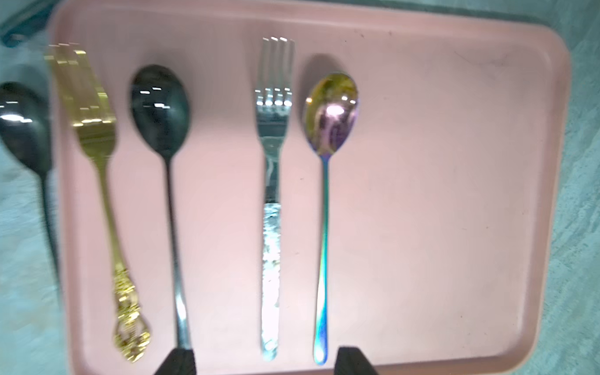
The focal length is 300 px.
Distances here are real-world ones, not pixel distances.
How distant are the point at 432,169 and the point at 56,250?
298 mm

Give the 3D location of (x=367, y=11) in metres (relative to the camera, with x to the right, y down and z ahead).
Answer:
(0.050, -0.125, 0.233)

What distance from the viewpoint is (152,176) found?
0.206 meters

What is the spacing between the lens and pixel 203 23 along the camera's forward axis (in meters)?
0.206

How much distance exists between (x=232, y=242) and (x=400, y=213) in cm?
14.0

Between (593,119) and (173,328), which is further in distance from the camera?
(593,119)

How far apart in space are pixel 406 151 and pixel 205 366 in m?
0.230

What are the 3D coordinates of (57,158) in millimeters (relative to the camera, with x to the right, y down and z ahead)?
(-172, -20, 190)

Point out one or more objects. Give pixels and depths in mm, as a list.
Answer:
- gold fork (90, 109): 189 mm
- dark spoon (161, 109): 187 mm
- iridescent spoon (330, 118): 218 mm
- silver fork (273, 199): 227 mm
- pink tray (442, 199): 264 mm

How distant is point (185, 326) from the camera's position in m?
0.221

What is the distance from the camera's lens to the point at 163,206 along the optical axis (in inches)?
8.27

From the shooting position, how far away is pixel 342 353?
0.303 ft

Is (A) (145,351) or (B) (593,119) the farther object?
(B) (593,119)

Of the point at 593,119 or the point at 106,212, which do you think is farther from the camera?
the point at 593,119

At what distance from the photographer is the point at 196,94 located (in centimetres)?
20.9

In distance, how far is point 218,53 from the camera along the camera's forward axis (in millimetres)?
210

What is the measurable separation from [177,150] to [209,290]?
10.4cm

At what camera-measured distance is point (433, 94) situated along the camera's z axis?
0.834ft
